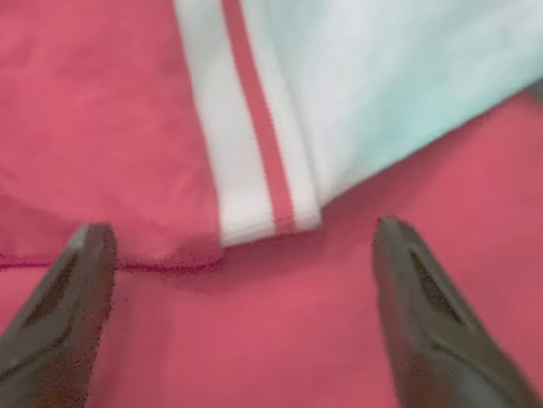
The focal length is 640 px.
Is point (x=422, y=327) or is point (x=481, y=134) the farther one from the camera? -> point (x=481, y=134)
Which one is more in the foreground, point (x=270, y=70) or point (x=283, y=407)? -> point (x=283, y=407)
Tell me how far into the scene point (x=256, y=393) sits, measured from the camera. Use centimeters. No need to be exact. Digits only. -> 9
Estimate, in the real 3D scene, the distance from point (x=422, y=327) to point (x=256, y=393). Use centimeters. No need to be exact. Digits only. -> 3
depth of point (x=318, y=47)
Use centimeters. No need to be exact. Digits only. -> 12
What depth would a depth sensor at the camera report for point (x=138, y=86), in centimeters? No need to be exact. Digits only. -> 11
